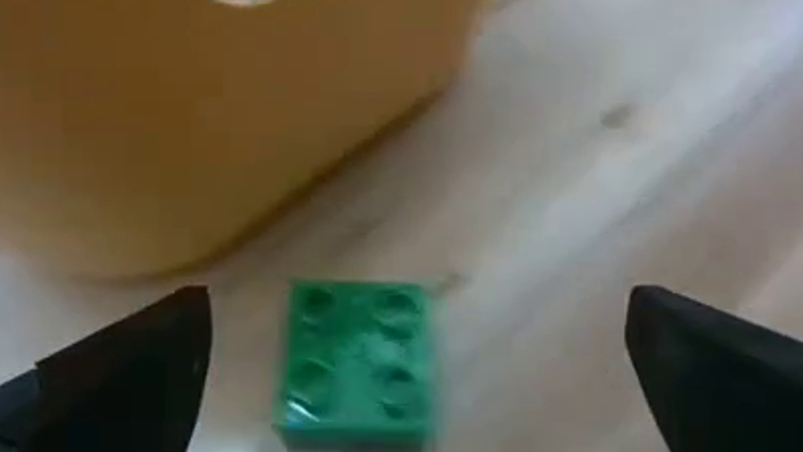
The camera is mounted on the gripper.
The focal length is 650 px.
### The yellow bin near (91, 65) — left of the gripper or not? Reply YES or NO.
YES.

